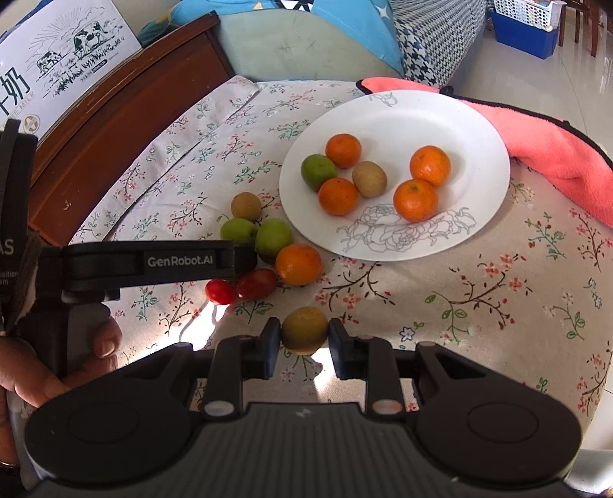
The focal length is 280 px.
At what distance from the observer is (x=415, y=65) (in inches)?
14.77

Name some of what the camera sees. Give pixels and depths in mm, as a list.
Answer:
- brownish-green held fruit [305, 330]: 133 mm

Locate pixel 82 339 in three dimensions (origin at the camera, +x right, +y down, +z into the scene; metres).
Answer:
(-0.114, 0.042, 0.111)

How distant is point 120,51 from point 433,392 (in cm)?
56.6

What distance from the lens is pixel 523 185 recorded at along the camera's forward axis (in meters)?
0.189

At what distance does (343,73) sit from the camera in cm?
36.7

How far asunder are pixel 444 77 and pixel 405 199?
540 millimetres

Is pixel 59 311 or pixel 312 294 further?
pixel 312 294

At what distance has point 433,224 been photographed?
0.184m

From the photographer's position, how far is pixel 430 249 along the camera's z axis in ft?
0.566

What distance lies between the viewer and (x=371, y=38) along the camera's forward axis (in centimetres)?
29.0

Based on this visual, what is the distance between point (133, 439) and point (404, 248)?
17.9 centimetres

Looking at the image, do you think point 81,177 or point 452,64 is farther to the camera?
point 452,64

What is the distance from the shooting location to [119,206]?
0.353 metres

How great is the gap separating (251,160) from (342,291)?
205 mm

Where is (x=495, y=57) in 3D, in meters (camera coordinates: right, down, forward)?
(0.947, -0.987, 0.888)

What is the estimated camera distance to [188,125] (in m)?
0.399

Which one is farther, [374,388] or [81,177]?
[81,177]
